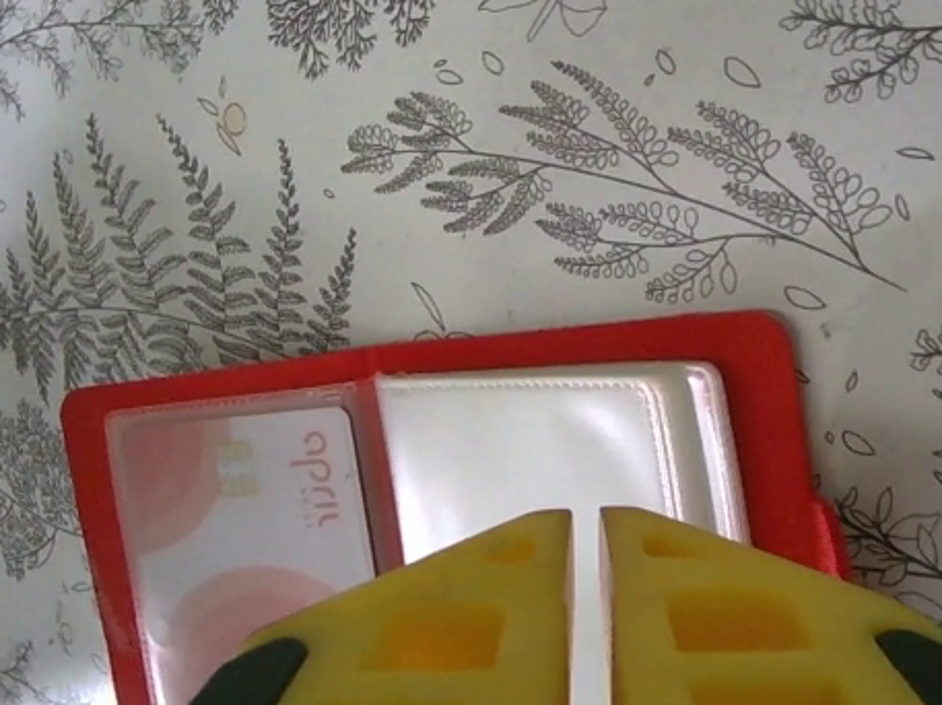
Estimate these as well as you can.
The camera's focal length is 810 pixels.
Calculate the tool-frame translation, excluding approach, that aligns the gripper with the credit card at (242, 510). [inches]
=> 2.8 inches left and 2.0 inches down
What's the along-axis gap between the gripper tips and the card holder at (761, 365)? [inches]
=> roughly 1.5 inches
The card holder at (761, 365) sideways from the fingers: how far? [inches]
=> 1.1 inches right
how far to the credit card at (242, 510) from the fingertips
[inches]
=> roughly 4.1 inches
